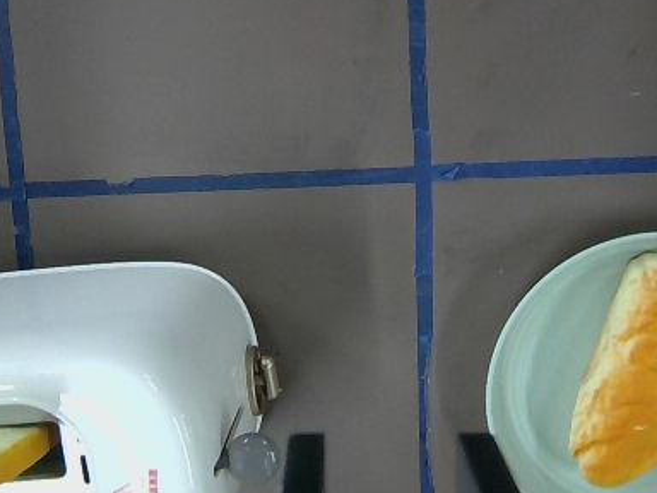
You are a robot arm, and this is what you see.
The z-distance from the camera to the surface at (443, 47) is 17.9 inches.
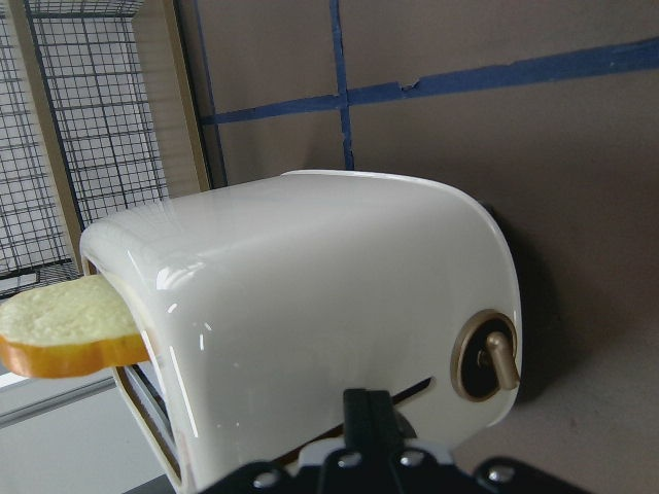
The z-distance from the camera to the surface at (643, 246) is 7.0 inches.
